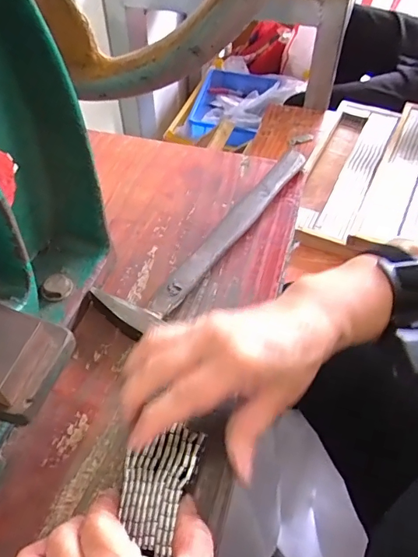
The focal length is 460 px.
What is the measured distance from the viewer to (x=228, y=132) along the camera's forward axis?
959 millimetres

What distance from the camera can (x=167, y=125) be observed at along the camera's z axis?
4.284 feet

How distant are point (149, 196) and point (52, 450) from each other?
0.878 feet

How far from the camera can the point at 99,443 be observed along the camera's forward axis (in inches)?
12.14

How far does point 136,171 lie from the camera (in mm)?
503

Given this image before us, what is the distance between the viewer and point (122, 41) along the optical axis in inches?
40.94

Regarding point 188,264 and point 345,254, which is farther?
point 345,254

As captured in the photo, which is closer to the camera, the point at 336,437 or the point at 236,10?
the point at 236,10

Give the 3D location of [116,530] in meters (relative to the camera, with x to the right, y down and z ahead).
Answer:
(-0.047, 0.128, 0.232)

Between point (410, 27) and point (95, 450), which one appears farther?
point (410, 27)

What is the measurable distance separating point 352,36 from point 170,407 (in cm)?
125.0

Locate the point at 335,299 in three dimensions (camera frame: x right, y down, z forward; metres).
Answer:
(0.083, 0.014, 0.304)

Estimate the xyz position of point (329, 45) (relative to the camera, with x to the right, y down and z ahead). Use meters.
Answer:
(0.252, -0.489, 0.954)

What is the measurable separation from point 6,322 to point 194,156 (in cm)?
31.7

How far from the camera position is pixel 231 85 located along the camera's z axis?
1.519m

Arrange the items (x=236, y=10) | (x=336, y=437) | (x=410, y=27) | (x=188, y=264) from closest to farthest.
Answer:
(x=236, y=10) → (x=188, y=264) → (x=336, y=437) → (x=410, y=27)

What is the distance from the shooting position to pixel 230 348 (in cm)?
26.4

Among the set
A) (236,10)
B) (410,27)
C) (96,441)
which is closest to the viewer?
(236,10)

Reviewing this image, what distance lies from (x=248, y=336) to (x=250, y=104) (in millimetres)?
1099

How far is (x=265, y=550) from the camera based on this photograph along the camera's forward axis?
78.3 cm

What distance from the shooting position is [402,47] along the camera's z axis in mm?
1234

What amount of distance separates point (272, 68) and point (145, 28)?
32.10 inches

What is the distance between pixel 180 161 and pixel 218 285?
0.574 ft
